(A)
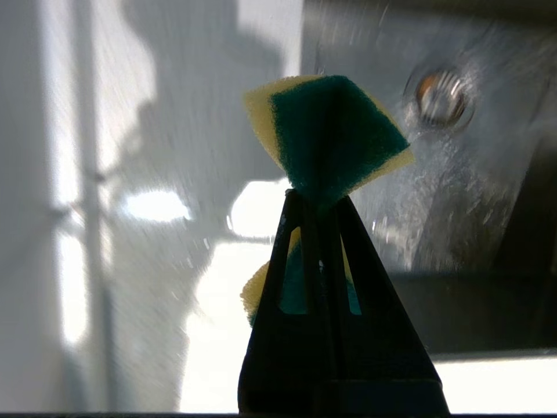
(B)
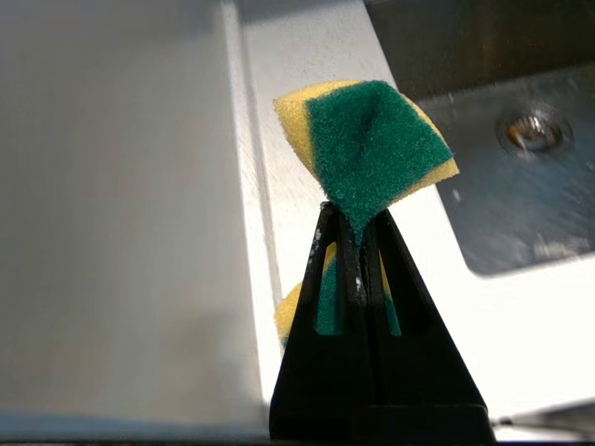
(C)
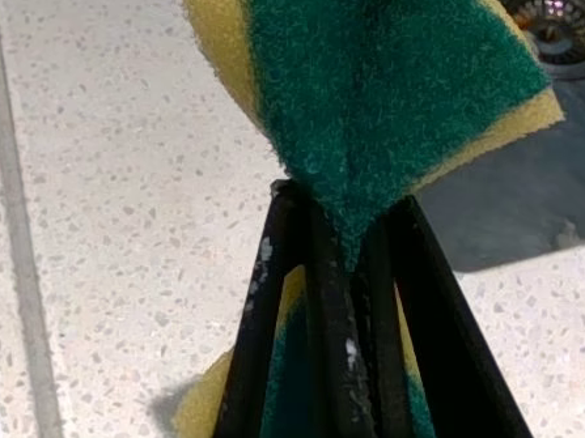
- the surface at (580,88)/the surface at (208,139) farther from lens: the surface at (580,88)
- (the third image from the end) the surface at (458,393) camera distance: 362 millimetres
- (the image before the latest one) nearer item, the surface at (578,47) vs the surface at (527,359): the surface at (527,359)
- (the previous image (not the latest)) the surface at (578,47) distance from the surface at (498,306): 523 millimetres
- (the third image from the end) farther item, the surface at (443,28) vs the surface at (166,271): the surface at (443,28)
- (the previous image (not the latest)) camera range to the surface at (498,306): 301 millimetres
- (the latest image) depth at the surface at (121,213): 354 millimetres
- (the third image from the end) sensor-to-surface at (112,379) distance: 308 millimetres
